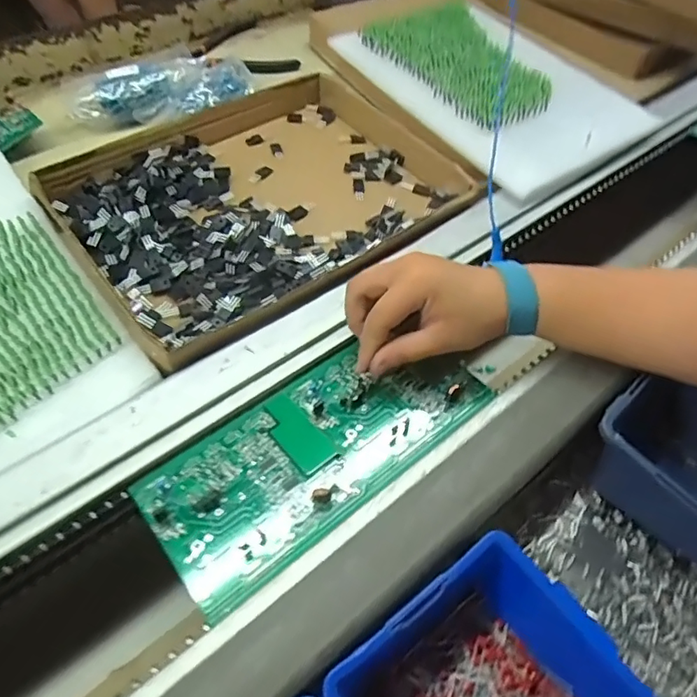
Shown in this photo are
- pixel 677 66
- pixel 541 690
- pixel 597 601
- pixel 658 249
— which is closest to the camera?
pixel 541 690

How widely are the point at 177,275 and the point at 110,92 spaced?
23.8cm

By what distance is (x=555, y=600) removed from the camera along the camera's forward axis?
25.8cm

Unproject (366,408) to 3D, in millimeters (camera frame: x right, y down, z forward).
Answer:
(12, 40, 344)

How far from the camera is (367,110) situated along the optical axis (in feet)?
1.75

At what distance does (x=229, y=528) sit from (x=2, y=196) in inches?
13.60

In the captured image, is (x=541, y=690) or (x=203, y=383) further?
(x=203, y=383)

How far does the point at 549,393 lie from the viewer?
340 mm

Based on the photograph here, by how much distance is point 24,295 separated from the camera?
0.38 meters

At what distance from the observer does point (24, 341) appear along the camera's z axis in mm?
356

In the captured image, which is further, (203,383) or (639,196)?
(639,196)

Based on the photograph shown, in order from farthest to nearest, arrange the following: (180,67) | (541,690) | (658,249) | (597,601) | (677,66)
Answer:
(677,66), (658,249), (180,67), (597,601), (541,690)

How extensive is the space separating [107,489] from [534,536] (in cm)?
26.6

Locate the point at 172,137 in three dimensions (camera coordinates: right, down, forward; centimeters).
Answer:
(-16.6, -19.9, 48.9)

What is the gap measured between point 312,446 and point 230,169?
0.29m

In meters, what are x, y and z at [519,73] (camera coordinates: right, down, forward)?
(0.181, -0.291, 0.551)

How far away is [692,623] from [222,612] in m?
0.27

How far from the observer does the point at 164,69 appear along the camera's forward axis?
525mm

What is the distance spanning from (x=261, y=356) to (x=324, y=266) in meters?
0.10

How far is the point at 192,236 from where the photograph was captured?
1.400ft

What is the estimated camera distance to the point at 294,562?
27.5 centimetres

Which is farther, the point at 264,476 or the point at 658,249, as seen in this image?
the point at 658,249

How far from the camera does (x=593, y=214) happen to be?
0.72 metres
